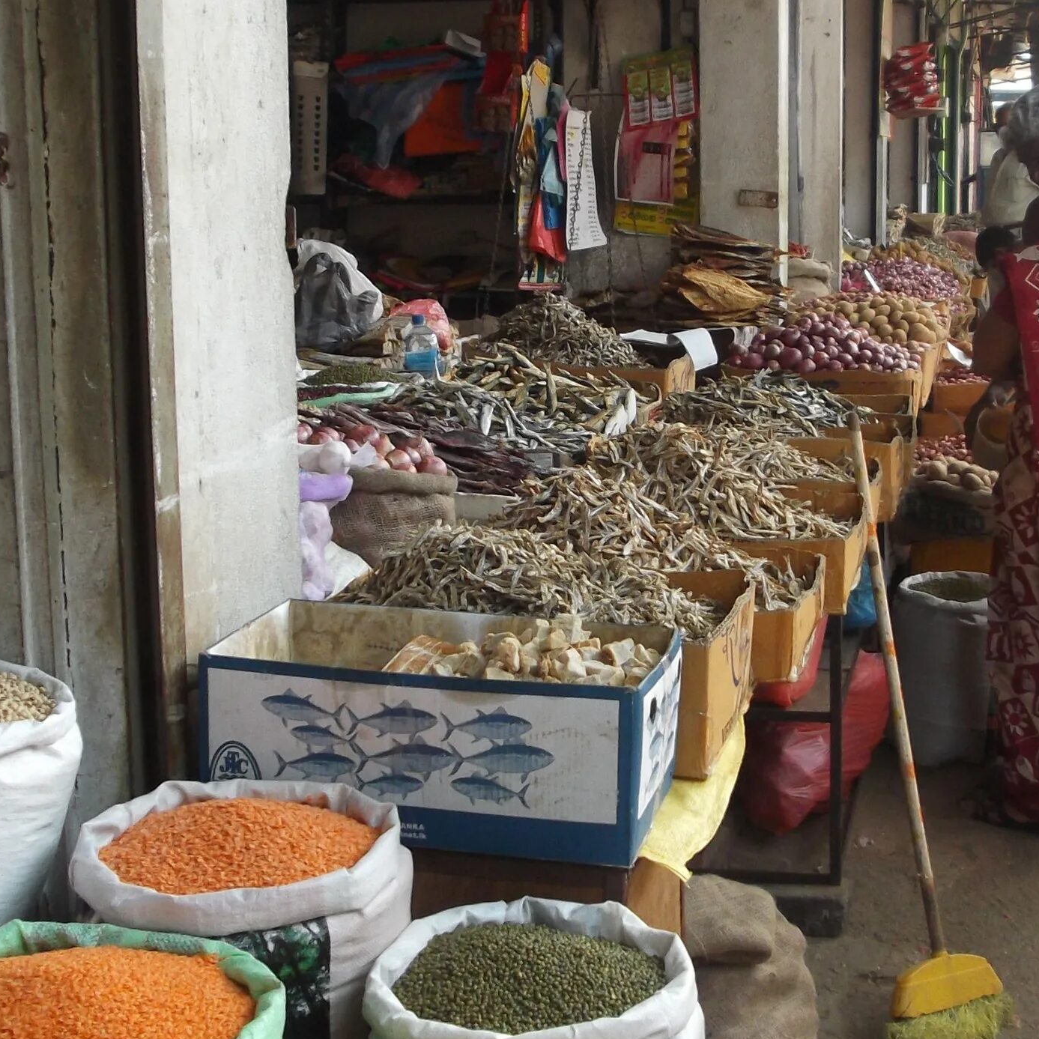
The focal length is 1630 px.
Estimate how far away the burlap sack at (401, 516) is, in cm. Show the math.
Endpoints: (330, 516), (456, 516)
Actual size ≈ 31.5 cm
Size in the image = 456 - 330 = 126 px
Distance = focal length · actual size / size in the image = 1630 · 31.5 / 126 = 407.5 cm
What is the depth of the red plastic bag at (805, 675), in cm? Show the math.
Endpoints: (826, 619), (754, 696)
Actual size ≈ 28.4 cm
Size in the image = √((826 - 754)² + (696 - 619)²) = 105 px
Distance = focal length · actual size / size in the image = 1630 · 28.4 / 105 = 440.9 cm
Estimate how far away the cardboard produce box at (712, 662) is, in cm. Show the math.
Endpoints: (700, 571), (704, 779)
Actual size ≈ 39.1 cm
Size in the image = √((704 - 700)² + (779 - 571)²) = 208 px
Distance = focal length · actual size / size in the image = 1630 · 39.1 / 208 = 306.4 cm
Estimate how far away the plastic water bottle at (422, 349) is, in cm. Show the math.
Endpoints: (417, 313), (426, 377)
Actual size ≈ 22.2 cm
Size in the image = √((426 - 417)² + (377 - 313)²) = 65 px
Distance = focal length · actual size / size in the image = 1630 · 22.2 / 65 = 556.7 cm
